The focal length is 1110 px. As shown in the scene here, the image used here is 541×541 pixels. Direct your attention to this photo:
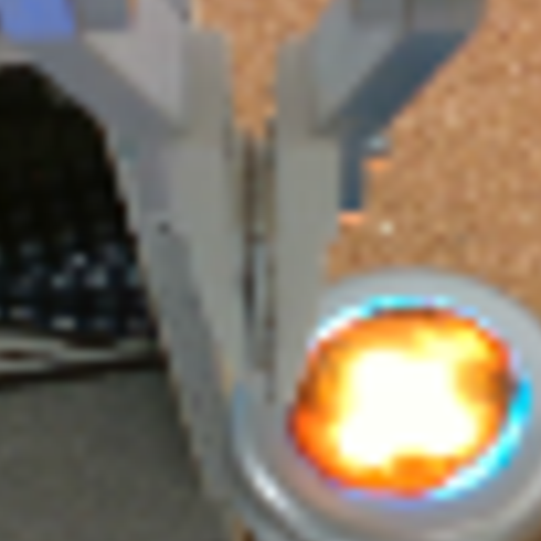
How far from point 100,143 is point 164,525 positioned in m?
0.602

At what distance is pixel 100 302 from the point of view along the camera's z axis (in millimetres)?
1862

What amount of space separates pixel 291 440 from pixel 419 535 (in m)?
0.029

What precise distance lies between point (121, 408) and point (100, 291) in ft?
0.677

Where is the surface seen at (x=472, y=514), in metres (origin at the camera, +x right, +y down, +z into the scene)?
(0.035, 0.042, 0.190)

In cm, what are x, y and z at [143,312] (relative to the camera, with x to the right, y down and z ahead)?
(-21.1, 7.1, 185.6)

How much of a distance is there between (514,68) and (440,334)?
136mm

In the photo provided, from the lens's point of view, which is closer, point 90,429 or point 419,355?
point 419,355

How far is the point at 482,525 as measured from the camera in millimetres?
190

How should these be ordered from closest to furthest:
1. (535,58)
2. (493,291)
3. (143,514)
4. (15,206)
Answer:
(493,291)
(535,58)
(143,514)
(15,206)

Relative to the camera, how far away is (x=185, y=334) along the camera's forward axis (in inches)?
55.40

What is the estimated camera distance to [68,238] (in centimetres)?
191.6

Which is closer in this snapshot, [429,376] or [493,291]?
[429,376]

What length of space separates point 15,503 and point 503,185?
163.3cm

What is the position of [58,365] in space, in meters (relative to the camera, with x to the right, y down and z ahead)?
(-0.363, 0.164, 1.915)

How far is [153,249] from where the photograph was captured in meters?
1.291

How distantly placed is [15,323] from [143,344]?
8.67 inches

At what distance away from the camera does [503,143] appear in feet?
0.987

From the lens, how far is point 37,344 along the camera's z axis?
6.342ft

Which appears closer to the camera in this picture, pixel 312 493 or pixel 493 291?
pixel 312 493

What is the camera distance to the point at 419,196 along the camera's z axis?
11.48 inches

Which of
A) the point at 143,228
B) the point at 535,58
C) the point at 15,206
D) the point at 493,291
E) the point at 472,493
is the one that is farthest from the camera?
the point at 15,206

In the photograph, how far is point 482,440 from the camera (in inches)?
7.68
